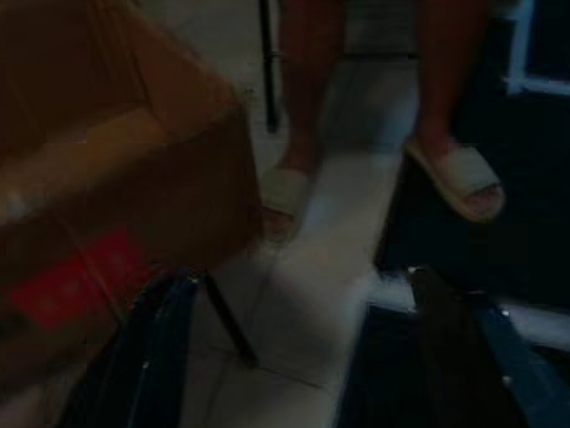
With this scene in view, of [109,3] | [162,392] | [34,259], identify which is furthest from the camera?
[109,3]

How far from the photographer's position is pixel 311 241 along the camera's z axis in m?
1.006

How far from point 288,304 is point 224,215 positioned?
0.512 m

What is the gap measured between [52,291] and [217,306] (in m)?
0.378

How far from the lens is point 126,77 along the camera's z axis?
0.610 meters

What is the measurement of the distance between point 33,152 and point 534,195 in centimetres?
90.3

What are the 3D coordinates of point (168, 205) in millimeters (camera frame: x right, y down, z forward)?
(-90, -6, 389)

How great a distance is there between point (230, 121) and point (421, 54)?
2.152 ft

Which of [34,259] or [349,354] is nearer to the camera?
[34,259]

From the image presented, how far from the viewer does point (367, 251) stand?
0.981 m

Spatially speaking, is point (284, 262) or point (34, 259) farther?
point (284, 262)

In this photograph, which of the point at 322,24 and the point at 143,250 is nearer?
the point at 143,250

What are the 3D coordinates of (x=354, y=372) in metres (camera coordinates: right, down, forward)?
(0.112, 0.260, 0.846)

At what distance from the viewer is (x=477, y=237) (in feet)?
3.222

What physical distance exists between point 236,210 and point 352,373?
503 mm

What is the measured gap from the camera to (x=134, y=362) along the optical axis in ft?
0.250

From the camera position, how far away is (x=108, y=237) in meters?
0.371

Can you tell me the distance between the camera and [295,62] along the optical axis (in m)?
0.901

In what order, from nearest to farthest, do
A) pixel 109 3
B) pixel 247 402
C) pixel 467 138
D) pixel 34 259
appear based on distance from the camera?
pixel 34 259, pixel 109 3, pixel 247 402, pixel 467 138

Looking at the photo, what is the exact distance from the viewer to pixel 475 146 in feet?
3.696

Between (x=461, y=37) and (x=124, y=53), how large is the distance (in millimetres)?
577

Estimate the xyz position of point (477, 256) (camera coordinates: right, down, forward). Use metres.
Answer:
(0.352, 0.079, 0.961)

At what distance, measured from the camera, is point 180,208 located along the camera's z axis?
1.309 ft
